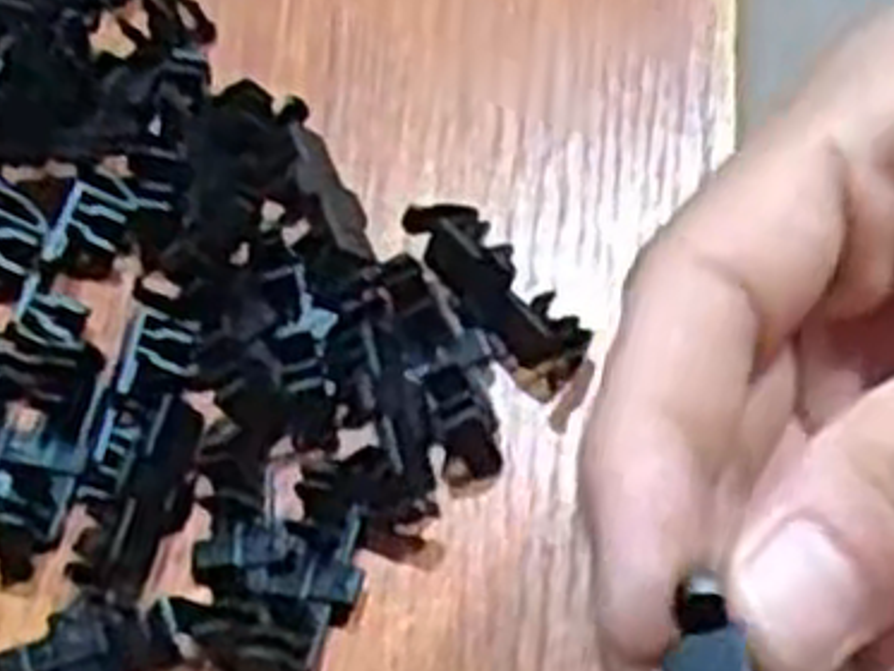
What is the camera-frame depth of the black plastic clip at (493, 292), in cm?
25.4
